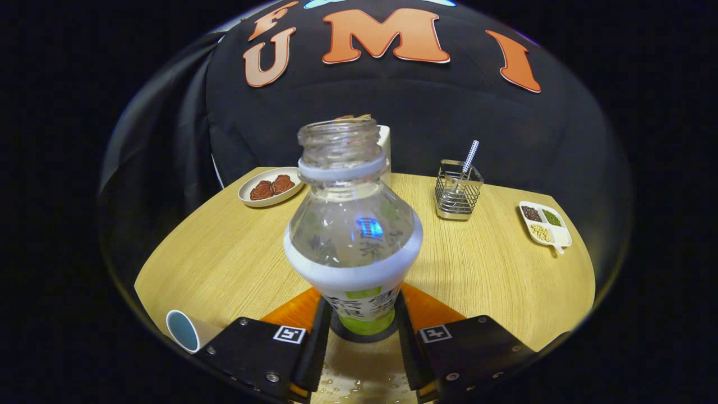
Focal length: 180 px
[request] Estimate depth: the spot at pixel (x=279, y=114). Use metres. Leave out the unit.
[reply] 0.534
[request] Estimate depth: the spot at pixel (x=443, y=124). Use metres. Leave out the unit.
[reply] 0.398
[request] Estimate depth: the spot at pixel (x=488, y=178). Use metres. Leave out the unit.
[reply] 0.438
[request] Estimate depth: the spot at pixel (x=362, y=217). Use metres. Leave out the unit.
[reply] 0.068
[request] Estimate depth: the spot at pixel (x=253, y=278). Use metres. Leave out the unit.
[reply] 0.235
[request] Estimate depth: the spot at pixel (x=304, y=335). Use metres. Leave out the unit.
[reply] 0.067
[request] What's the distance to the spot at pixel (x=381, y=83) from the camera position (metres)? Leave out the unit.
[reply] 0.375
